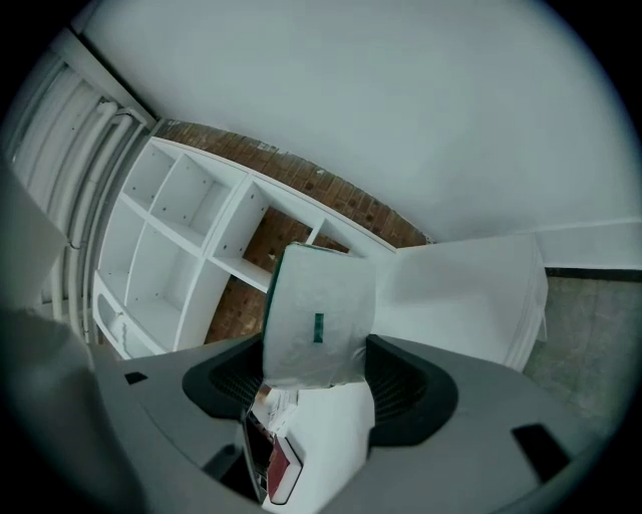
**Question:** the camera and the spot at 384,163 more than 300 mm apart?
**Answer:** yes

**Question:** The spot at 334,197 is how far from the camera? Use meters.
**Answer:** about 0.703 m

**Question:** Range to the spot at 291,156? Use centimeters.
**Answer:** about 68.2 cm

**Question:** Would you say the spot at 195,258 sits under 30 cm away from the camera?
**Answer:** no

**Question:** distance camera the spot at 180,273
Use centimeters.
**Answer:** about 59.3 cm

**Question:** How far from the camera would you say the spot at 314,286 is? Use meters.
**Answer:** about 0.084 m

